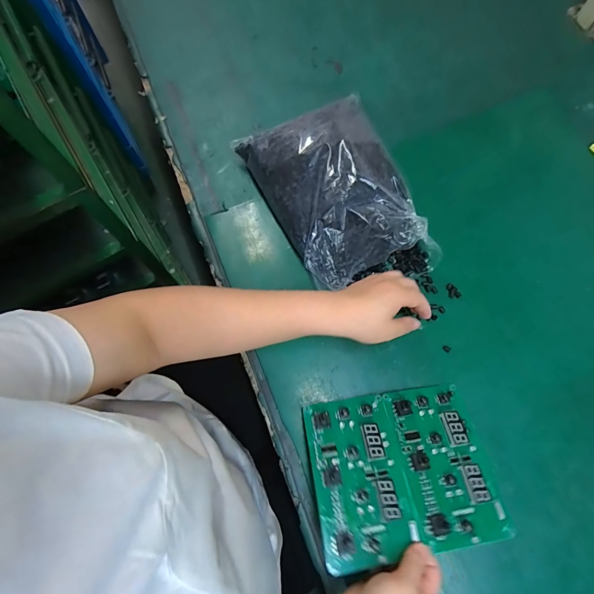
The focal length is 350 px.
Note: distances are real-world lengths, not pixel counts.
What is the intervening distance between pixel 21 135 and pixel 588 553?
744 millimetres

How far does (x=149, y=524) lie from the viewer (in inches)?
8.63

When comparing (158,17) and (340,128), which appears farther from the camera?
(158,17)

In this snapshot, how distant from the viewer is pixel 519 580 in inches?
15.31

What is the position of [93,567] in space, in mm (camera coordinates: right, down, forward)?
(-110, 146, 188)

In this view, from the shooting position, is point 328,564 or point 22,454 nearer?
point 22,454

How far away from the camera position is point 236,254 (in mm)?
512

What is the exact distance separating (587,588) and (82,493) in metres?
0.526

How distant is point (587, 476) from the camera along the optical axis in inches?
16.55

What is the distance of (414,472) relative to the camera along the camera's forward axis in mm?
394

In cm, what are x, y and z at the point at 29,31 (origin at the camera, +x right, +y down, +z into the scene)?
(-54.4, -53.8, 70.9)

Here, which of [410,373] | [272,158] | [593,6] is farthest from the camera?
[593,6]

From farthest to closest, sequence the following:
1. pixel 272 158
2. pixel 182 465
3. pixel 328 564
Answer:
pixel 272 158
pixel 328 564
pixel 182 465

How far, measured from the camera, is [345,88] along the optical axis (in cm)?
60.3

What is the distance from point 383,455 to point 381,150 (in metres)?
0.401

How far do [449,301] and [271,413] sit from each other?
289 mm

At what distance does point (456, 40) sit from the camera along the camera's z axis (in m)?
0.620

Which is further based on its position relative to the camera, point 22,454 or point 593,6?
point 593,6

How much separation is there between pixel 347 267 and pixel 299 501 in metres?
0.298

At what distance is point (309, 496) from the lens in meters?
0.419

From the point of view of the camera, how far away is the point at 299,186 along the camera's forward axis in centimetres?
48.8

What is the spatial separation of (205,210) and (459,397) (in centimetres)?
44.4

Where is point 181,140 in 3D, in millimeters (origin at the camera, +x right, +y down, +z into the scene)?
(-191, -259, 578)
